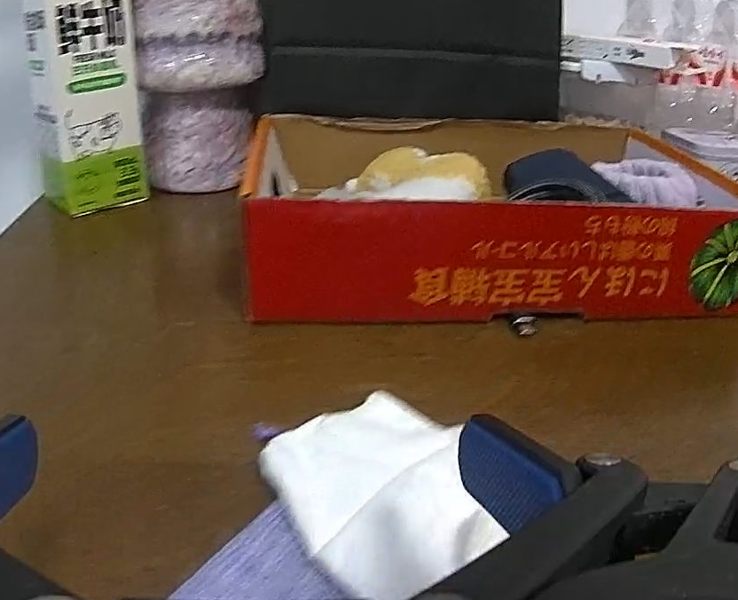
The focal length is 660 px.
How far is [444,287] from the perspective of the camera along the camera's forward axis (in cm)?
35.0

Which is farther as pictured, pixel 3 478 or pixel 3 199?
pixel 3 199

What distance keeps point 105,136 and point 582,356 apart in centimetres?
39.2

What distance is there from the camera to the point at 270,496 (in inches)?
9.34

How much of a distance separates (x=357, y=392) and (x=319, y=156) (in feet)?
0.939

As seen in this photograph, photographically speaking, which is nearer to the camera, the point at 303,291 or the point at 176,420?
the point at 176,420

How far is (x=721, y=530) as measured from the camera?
83 millimetres

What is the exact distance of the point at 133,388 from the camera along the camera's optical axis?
293mm

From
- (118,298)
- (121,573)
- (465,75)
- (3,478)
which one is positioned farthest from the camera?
(465,75)

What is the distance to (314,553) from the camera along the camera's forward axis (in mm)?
196

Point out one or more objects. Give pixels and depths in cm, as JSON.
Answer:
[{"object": "purple folded cloth", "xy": [252, 563], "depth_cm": 19.7}, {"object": "red cardboard box", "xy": [501, 270], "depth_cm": 34.8}, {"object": "white cloth", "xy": [376, 481], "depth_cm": 21.9}, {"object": "milk carton", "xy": [83, 75], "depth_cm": 46.0}]

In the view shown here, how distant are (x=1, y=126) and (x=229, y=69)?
0.982 ft

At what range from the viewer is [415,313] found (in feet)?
1.171

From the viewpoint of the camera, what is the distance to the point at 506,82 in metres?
0.545

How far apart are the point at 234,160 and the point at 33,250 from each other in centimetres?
20.1

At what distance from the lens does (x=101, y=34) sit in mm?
457

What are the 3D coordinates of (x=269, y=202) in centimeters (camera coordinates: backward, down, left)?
(-32.0, -4.8, 4.9)

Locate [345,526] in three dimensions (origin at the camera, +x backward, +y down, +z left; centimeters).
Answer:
(-20.2, 7.2, 0.6)
